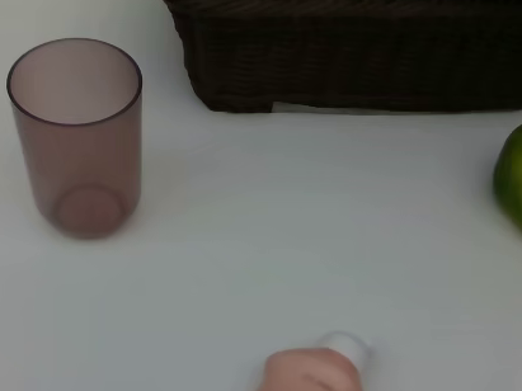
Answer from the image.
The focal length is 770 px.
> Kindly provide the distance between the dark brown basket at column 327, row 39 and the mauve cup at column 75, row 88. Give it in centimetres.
15.6
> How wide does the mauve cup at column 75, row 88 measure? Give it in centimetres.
6.3
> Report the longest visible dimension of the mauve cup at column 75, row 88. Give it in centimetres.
11.1
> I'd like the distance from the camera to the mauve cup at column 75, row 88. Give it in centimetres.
43.7
